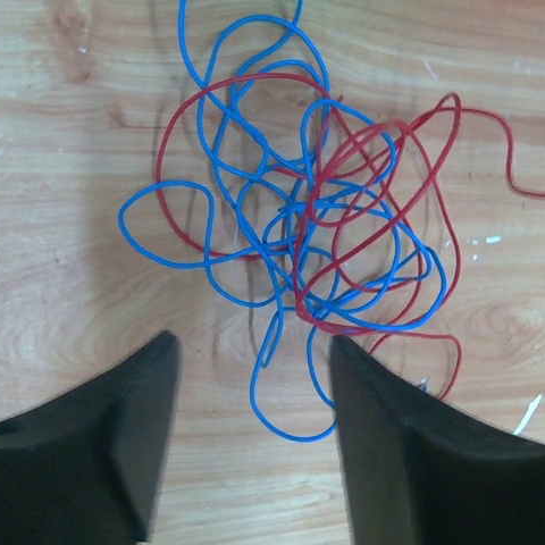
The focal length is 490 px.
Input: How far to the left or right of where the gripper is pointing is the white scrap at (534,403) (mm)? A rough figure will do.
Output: 154 mm to the right
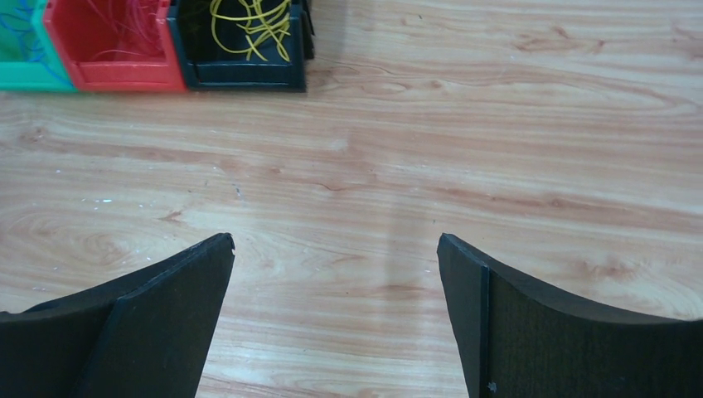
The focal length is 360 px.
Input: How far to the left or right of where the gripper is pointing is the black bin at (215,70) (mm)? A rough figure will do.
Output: 121 mm to the left
